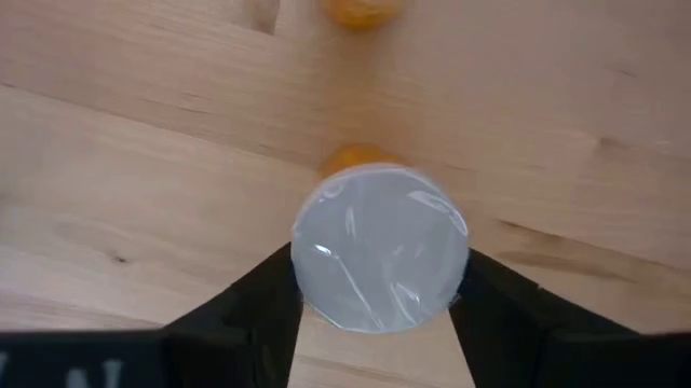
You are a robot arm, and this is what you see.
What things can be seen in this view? Gripper, round grey-white object, two orange objects, wooden surface
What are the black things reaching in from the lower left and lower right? The gripper's fingers
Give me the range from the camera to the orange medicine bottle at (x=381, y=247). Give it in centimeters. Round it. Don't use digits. nine centimetres
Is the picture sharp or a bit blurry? It is a bit blurry, with soft detail in the wood grain and the orange objects.
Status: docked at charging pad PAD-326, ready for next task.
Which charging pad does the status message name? PAD-326
